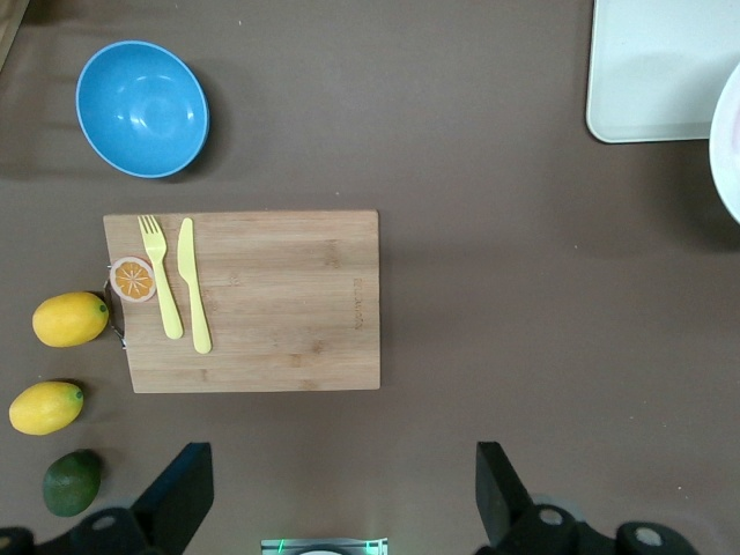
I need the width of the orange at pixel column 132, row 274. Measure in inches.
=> 2.1 inches
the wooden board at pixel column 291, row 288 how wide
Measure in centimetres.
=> It measures about 32.0 centimetres.
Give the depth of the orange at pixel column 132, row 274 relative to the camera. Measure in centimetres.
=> I'd say 54.6 centimetres.
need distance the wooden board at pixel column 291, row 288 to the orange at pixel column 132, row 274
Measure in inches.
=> Close to 7.7 inches.
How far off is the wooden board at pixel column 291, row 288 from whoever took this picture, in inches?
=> That's 22.1 inches.
